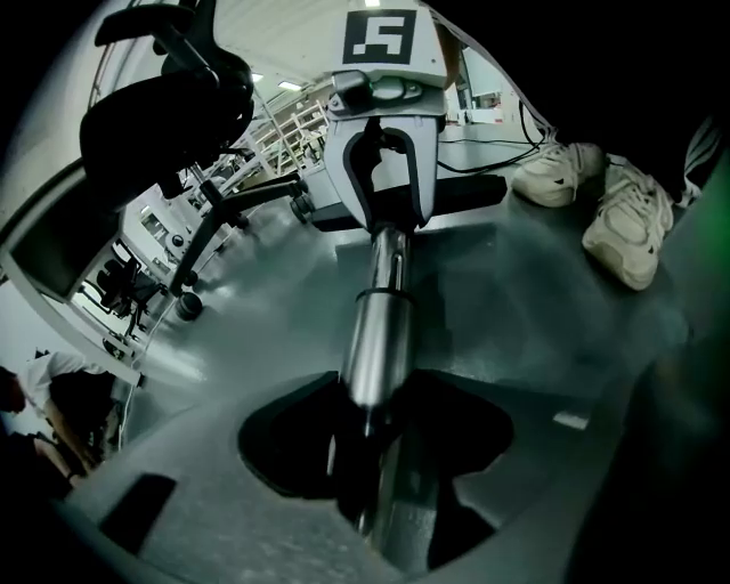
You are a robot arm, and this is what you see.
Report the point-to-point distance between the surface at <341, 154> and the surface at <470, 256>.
The distance is about 0.168 m.

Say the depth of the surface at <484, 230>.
Approximately 0.180 m.

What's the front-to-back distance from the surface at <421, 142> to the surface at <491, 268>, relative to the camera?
Around 0.033 m, I think.

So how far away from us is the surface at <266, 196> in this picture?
About 0.378 m.

